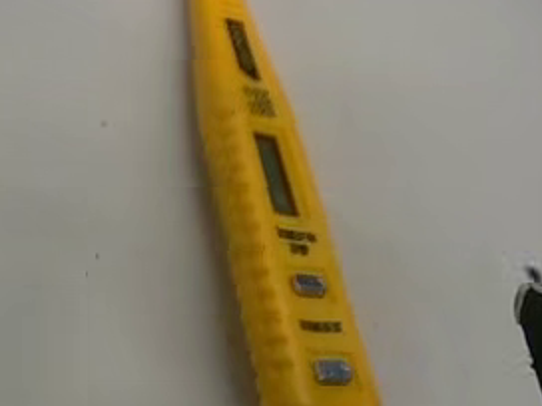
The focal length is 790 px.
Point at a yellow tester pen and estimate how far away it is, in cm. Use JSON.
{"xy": [319, 393], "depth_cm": 12.4}
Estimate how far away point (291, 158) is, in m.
0.14
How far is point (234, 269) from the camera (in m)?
0.14
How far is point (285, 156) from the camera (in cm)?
14.3
